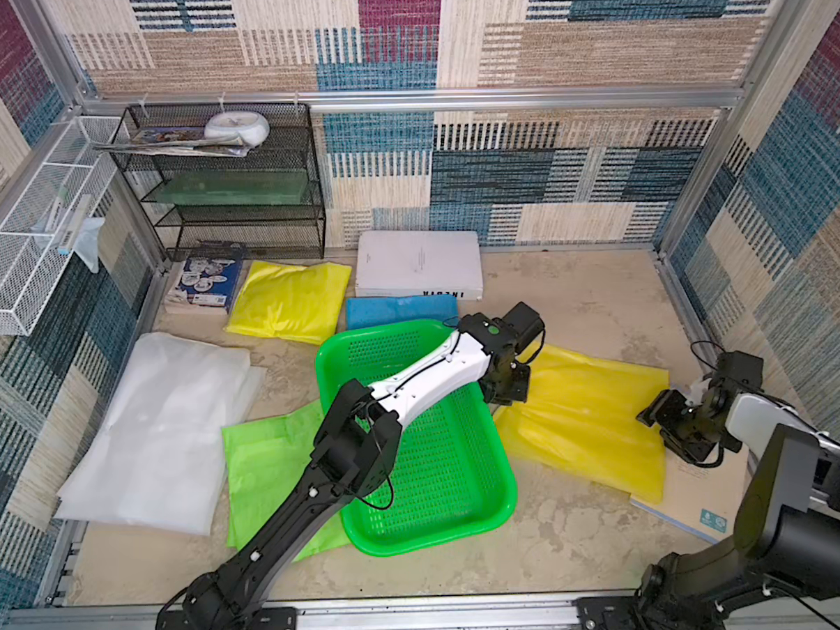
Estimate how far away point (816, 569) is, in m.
0.45
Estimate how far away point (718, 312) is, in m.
1.08
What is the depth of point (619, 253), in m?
1.24
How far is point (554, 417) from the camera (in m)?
0.94
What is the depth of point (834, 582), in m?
0.45
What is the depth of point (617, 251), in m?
1.25
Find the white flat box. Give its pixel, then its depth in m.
(389, 263), 1.161 m
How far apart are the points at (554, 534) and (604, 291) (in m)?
0.54
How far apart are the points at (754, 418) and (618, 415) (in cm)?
33.8
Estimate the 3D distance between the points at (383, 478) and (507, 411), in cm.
38.2
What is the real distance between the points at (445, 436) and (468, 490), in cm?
9.8
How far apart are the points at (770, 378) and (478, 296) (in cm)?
54.3
